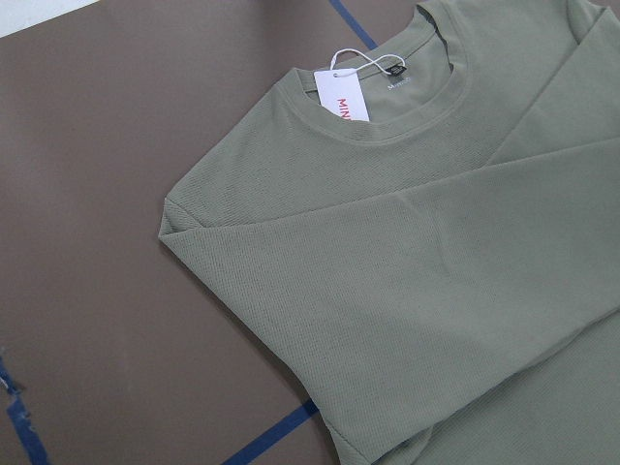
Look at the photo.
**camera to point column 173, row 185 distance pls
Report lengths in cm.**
around 36.1 centimetres

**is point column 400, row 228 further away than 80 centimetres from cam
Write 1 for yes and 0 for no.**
0

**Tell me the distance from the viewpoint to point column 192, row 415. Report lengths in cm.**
around 30.3 centimetres

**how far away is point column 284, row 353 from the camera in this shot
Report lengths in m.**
around 0.323 metres

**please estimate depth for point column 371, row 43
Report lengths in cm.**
around 44.0 centimetres

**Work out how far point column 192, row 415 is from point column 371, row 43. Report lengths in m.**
around 0.365 metres

